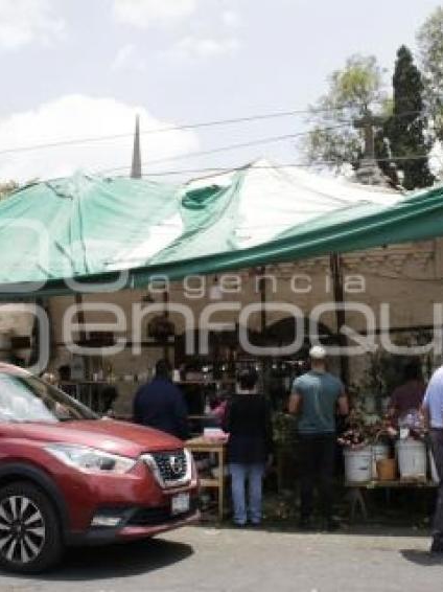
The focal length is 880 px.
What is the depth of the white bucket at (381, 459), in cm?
940.6
